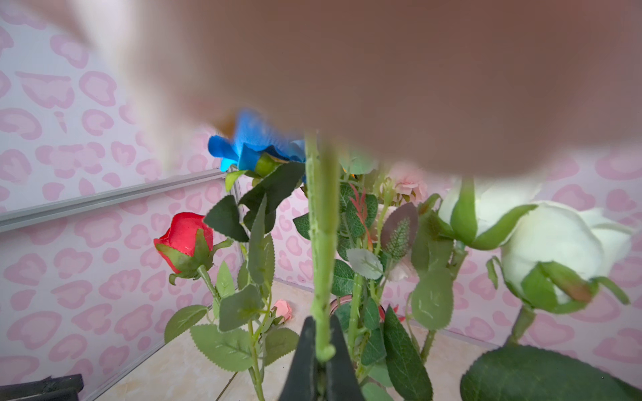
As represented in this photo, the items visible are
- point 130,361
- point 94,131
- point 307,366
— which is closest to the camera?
point 307,366

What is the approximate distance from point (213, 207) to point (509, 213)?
0.524 ft

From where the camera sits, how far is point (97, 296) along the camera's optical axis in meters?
0.553

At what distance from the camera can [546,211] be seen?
12.6 centimetres

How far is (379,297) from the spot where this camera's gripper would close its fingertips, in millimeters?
85

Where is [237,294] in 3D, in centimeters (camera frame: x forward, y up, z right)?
(13.1, -5.1, -4.8)

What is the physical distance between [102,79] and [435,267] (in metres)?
0.781

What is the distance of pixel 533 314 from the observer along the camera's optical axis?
0.130 metres

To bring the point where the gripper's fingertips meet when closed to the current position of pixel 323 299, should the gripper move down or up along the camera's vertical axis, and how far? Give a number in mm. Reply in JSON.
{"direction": "up", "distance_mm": 19}

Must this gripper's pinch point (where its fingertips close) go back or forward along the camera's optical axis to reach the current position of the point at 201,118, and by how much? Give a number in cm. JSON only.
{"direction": "back", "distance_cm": 3.4}

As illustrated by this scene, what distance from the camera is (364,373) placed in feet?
0.553

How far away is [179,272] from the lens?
0.733 ft

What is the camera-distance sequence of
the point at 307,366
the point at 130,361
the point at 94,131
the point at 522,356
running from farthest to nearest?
the point at 130,361, the point at 94,131, the point at 522,356, the point at 307,366

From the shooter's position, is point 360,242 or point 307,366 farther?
point 360,242

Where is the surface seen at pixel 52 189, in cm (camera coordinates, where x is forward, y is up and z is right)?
(48.2, 2.5, -57.4)

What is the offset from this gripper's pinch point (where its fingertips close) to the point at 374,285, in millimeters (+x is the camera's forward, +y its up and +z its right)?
(72, -8, 42)

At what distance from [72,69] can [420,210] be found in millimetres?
759

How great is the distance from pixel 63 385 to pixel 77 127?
53.7 cm

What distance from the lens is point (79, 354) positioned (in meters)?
0.529

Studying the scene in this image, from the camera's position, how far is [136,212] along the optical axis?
61.1 cm

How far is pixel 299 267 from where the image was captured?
801 mm

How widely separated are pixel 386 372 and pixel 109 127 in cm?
74.8

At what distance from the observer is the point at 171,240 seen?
0.744 feet

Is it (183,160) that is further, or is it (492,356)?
(183,160)

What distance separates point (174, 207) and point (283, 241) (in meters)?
0.358

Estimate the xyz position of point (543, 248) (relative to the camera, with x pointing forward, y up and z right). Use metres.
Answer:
(0.122, -0.024, 0.122)

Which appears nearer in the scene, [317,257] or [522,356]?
[317,257]
